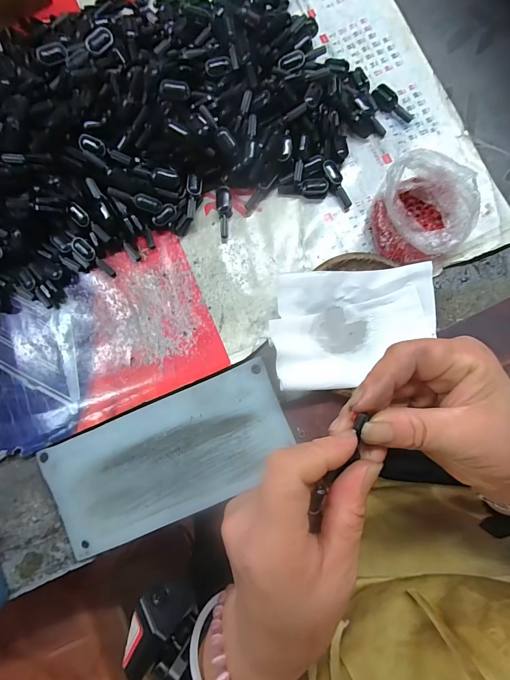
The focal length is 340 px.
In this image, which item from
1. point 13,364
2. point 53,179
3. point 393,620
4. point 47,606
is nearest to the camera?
point 393,620

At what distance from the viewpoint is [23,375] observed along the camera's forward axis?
30.5 cm

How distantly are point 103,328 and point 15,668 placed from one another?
0.498 metres

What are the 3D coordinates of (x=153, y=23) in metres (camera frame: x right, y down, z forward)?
(-0.088, -0.276, 0.298)

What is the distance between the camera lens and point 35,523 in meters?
0.292

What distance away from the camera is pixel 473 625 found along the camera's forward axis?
20.7 cm

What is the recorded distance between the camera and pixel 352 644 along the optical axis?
9.03 inches

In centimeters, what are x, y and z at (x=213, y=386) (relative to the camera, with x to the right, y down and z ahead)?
(-3.4, 3.8, 28.4)

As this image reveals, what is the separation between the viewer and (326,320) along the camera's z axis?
0.285 metres

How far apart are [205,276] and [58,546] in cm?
25.6

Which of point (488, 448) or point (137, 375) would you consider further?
point (137, 375)

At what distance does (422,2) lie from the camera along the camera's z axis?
32.0 cm

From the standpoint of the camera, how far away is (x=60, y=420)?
295mm

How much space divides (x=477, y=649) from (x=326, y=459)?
159mm

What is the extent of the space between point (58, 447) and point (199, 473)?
0.119m

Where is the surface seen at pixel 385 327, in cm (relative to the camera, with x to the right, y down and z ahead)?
(10.7, -1.0, 27.8)

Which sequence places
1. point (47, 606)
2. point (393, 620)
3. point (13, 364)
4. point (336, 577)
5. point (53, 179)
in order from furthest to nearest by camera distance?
point (47, 606) > point (13, 364) > point (53, 179) > point (393, 620) > point (336, 577)

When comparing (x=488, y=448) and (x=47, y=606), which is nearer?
(x=488, y=448)

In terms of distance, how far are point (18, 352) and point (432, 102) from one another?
436 mm

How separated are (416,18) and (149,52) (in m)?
0.253

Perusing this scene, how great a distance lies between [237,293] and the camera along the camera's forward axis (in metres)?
0.300

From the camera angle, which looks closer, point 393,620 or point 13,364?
point 393,620

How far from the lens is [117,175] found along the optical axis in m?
0.285
